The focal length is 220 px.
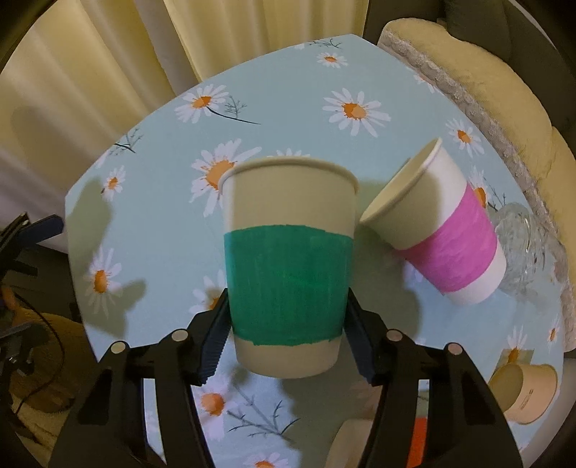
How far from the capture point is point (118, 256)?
0.16 metres

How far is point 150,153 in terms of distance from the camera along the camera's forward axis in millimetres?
181

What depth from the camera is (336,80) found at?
18.9 cm

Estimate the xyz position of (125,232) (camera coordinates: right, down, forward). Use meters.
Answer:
(-0.145, -0.006, 0.162)

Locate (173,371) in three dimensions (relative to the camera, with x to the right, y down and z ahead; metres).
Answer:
(-0.036, 0.043, 0.056)

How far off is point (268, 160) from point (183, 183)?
0.12 m

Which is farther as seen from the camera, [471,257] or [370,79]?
[370,79]

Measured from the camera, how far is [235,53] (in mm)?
523

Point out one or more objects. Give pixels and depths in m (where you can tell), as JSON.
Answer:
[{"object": "green band", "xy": [288, 273]}, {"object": "glass", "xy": [521, 244]}, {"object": "daisy tablecloth", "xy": [165, 237], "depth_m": 0.157}, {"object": "tan cup", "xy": [526, 392]}, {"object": "pink-band cup", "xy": [442, 230]}, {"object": "orange-band cup", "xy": [417, 439]}]

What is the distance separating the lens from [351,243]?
0.10m

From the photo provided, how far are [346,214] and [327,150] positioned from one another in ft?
0.32

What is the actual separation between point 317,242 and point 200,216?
0.359ft

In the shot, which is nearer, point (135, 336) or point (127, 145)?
point (135, 336)

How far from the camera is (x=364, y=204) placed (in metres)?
0.15

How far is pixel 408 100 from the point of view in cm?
17.9

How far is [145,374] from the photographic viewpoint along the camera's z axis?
60 mm

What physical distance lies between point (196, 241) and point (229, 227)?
7.6 cm

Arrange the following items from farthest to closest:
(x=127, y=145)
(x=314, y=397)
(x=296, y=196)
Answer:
(x=127, y=145)
(x=314, y=397)
(x=296, y=196)
